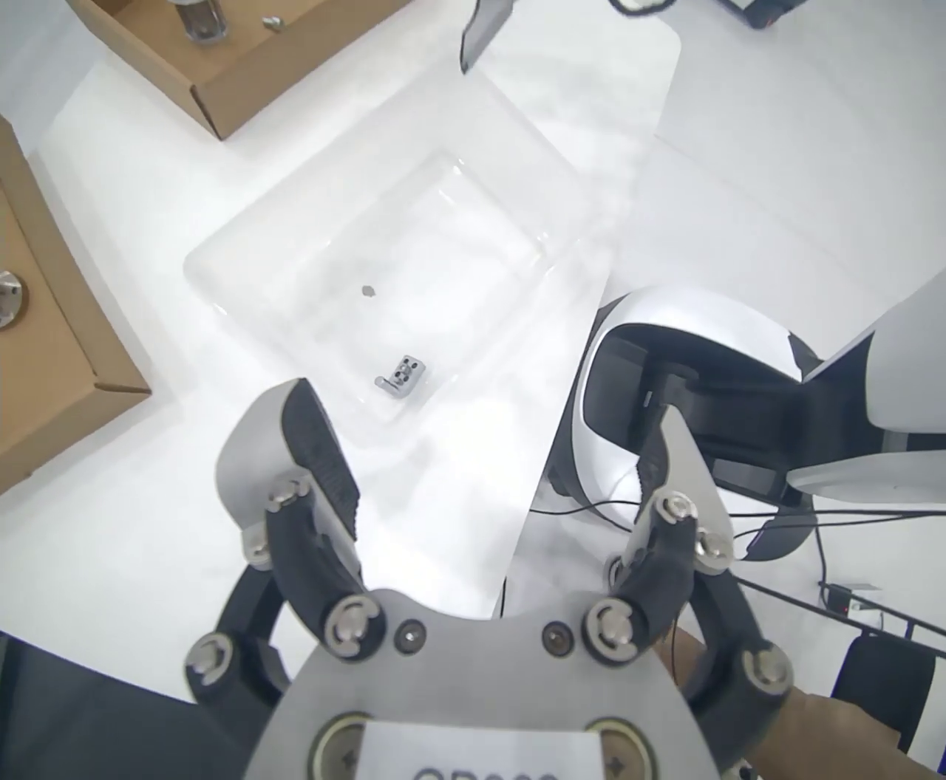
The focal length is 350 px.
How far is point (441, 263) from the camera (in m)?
0.39
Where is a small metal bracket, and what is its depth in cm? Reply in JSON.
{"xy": [401, 375], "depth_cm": 36.2}
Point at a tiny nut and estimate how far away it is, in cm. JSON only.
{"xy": [368, 290], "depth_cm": 36.3}
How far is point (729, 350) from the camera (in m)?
0.73
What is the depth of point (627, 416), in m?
0.80
